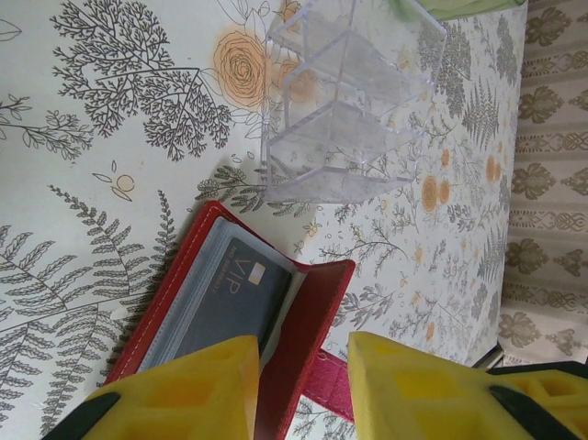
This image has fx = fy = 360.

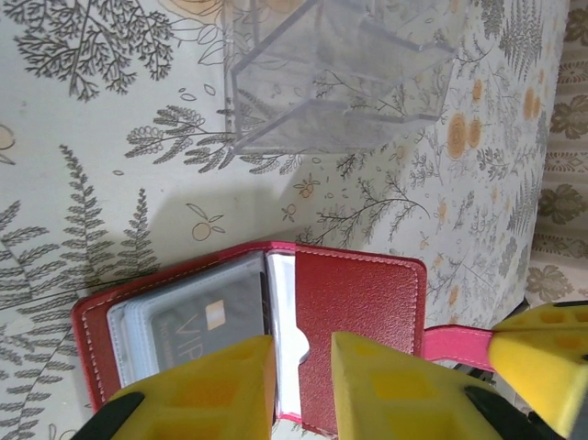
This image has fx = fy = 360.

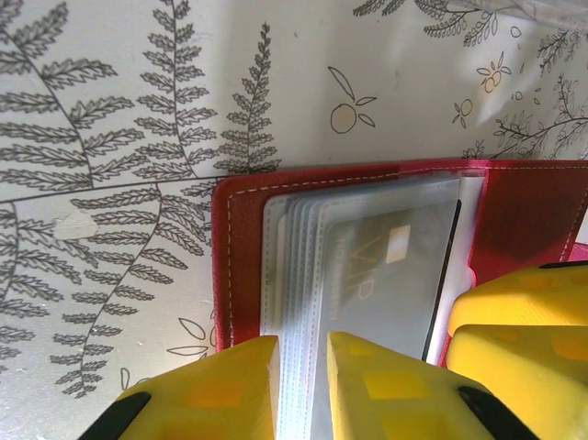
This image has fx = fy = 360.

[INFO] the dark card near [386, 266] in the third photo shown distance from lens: 10 cm.
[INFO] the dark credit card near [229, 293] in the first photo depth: 18 cm.
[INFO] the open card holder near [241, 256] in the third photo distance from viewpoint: 9 cm.
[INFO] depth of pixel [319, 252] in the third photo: 9 cm.
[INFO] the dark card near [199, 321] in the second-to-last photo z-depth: 14 cm.
